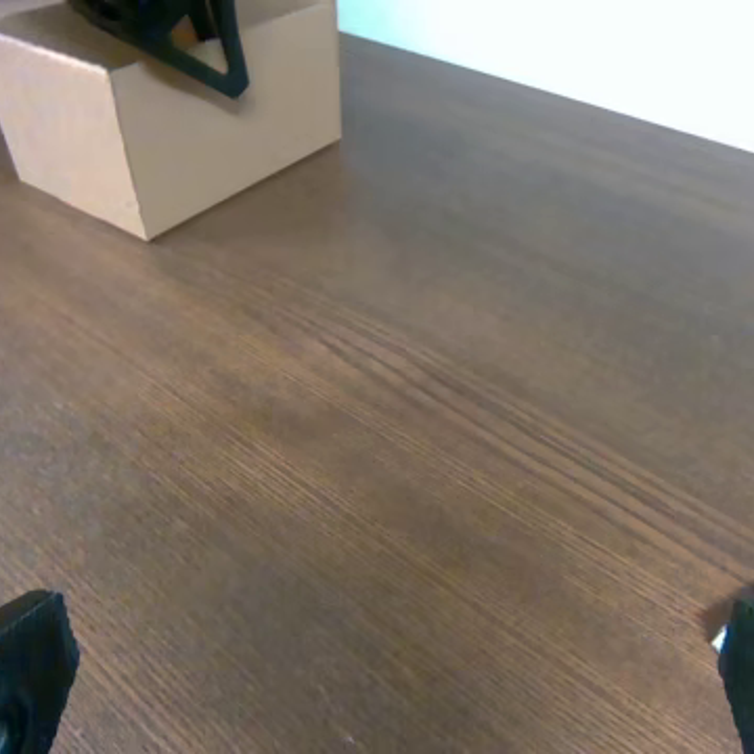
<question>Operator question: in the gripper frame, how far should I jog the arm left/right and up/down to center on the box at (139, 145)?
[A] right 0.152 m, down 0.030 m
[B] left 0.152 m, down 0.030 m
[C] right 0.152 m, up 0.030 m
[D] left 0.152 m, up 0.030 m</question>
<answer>D</answer>
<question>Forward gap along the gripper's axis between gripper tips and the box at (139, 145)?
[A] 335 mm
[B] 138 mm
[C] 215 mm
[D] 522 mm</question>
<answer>A</answer>
